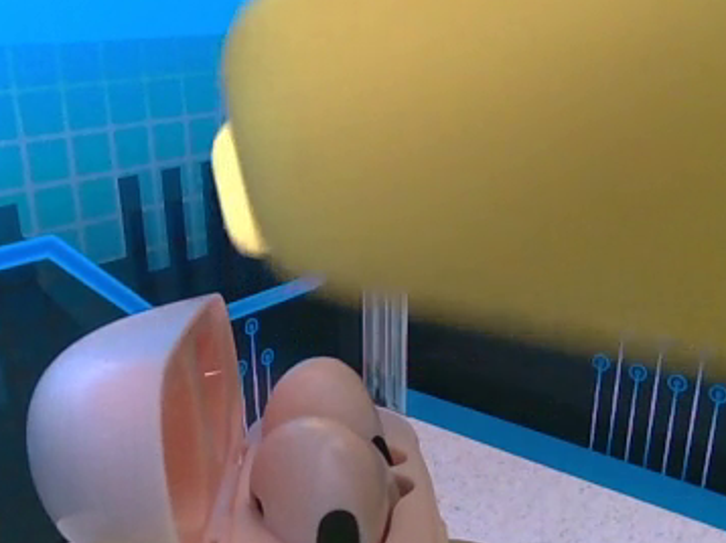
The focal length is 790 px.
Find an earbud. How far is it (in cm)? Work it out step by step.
Position in the image: (319, 479)
Edge pixels: (250, 490), (392, 490)
Apparent span = 392 − 250 = 142 px
True span ≈ 1.2 cm
Distance = focal length × true span ÷ apparent span = 790 × 1.2 ÷ 142 = 6.7 cm
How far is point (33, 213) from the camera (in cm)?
59.0
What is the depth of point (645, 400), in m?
0.751
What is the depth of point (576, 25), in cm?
3.0
